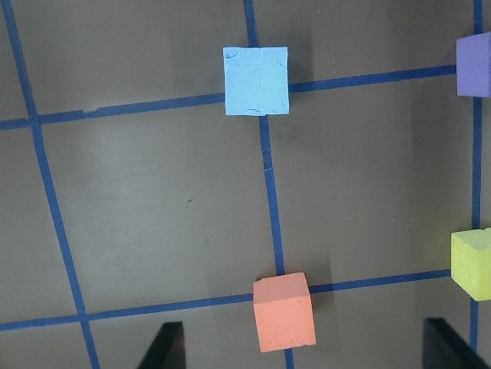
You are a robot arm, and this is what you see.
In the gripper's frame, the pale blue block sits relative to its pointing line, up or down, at 14.1 cm up.
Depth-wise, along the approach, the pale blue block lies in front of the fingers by 21.7 cm.
